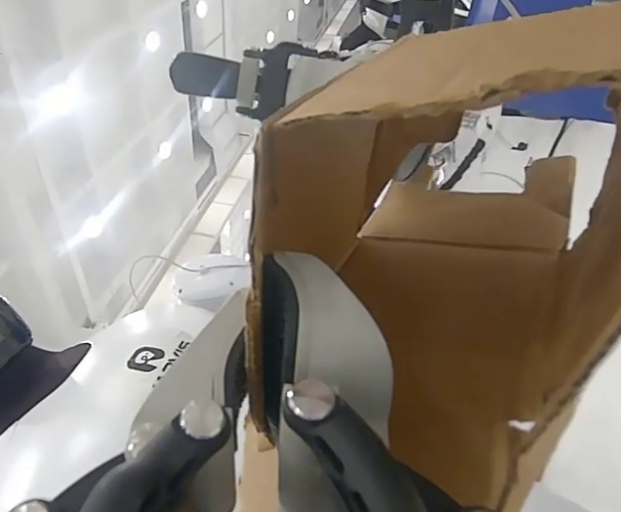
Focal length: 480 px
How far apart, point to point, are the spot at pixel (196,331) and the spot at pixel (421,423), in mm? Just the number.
346
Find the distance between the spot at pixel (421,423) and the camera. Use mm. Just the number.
158
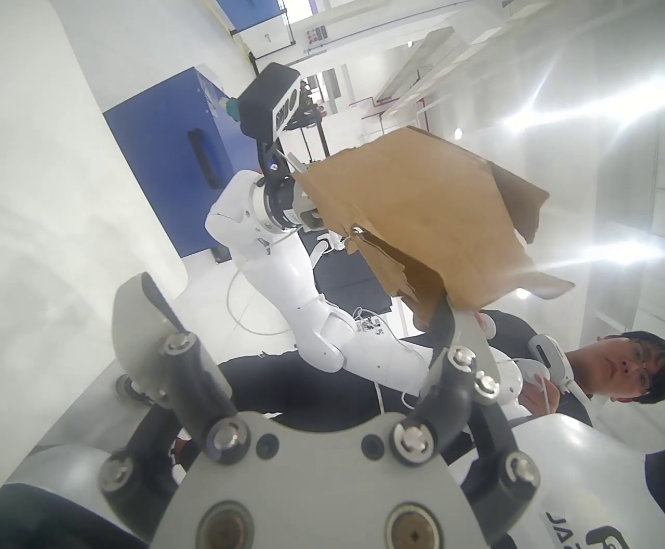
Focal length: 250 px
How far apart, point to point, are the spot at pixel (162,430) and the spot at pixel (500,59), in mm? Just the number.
7386
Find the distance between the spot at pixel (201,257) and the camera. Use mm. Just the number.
1817
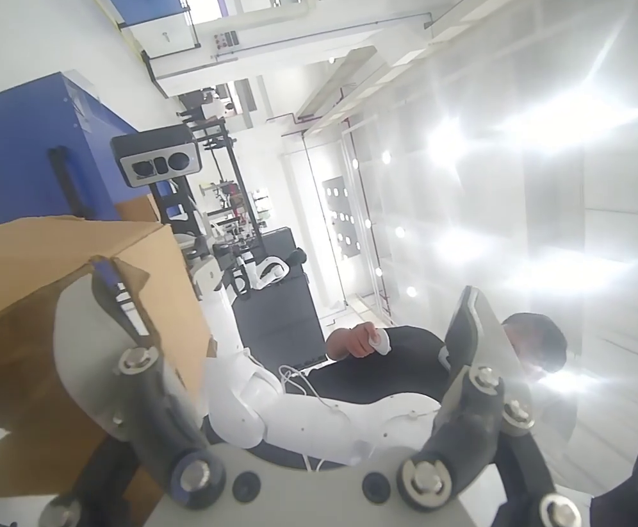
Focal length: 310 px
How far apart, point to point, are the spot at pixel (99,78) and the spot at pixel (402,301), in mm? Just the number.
7177
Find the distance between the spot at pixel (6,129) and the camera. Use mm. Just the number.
512
